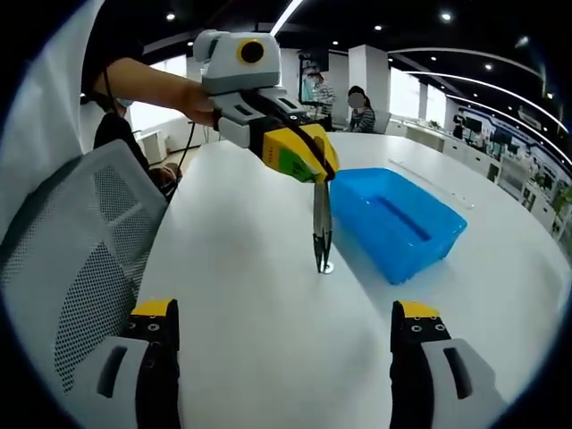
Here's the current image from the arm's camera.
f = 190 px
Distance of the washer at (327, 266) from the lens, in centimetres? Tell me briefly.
Looking through the camera, the washer at (327, 266) is about 18.0 centimetres away.
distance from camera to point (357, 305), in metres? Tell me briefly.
The estimated depth of point (357, 305) from the camera is 0.141 metres.
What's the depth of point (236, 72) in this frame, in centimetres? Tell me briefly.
Measured from the camera, point (236, 72) is 13.0 centimetres away.
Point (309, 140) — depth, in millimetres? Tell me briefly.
From where the picture was taken, point (309, 140) is about 125 millimetres away.
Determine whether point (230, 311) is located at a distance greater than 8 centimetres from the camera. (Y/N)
Y
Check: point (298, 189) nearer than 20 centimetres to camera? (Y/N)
N
